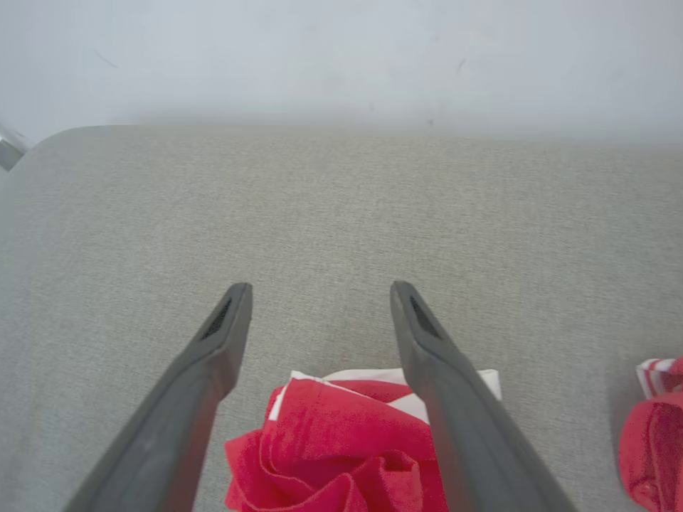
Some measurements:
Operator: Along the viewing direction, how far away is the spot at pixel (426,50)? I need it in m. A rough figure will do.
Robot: Roughly 0.42 meters.
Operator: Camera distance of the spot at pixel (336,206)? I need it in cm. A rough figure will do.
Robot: Roughly 33 centimeters from the viewpoint.
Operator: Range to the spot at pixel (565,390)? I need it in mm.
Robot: Close to 235 millimeters.
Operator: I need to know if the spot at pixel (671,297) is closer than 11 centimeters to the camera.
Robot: No.
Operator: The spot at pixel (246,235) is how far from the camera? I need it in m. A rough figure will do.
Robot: Roughly 0.33 meters.
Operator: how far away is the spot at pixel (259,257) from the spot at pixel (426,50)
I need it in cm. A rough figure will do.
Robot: Around 33 centimeters, point to point.
